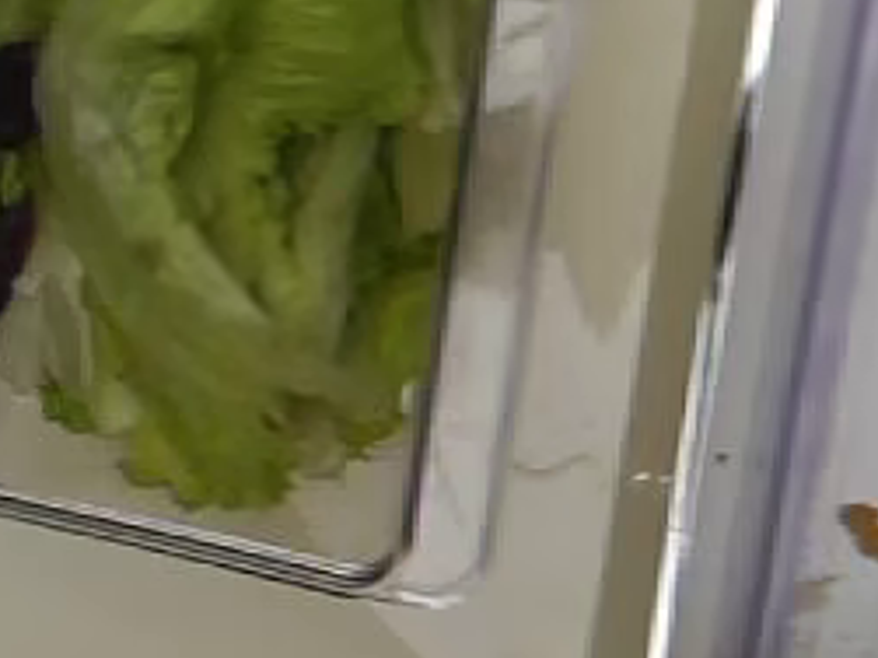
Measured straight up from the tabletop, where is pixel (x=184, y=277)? 3.9 cm
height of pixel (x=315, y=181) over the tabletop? 2.7 cm
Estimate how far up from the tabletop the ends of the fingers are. 18.3 cm
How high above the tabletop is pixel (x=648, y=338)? 0.0 cm
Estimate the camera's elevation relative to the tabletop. 29.9 cm
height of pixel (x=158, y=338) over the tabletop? 3.7 cm
